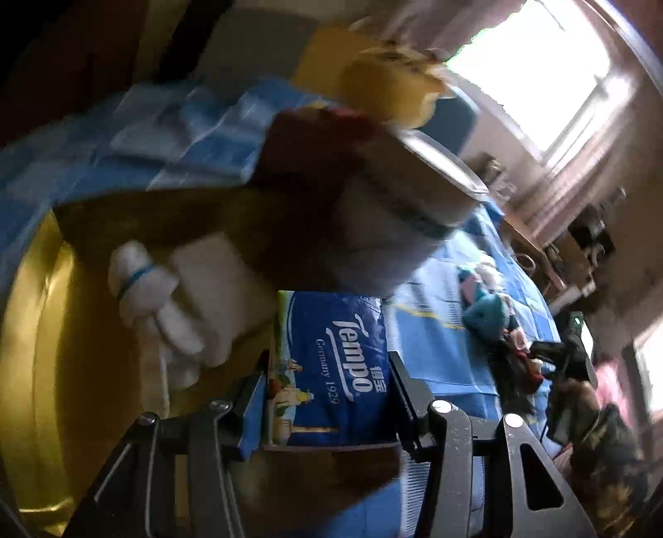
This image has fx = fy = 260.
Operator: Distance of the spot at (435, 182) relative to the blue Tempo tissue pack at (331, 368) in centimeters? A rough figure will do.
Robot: 16 centimeters
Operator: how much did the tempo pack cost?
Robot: i can't tell what it cost from a photo.
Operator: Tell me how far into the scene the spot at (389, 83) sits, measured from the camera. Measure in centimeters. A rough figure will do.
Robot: 19 centimeters
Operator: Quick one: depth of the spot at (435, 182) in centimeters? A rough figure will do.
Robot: 18 centimeters
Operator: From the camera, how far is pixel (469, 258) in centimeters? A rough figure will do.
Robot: 49 centimeters
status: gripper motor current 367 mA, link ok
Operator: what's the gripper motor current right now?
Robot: the gripper motor current is 367 mA.
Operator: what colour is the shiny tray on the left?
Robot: gold
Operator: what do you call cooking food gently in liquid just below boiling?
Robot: simmering
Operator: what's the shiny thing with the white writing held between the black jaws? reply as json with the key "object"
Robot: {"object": "tempo tissue pack"}
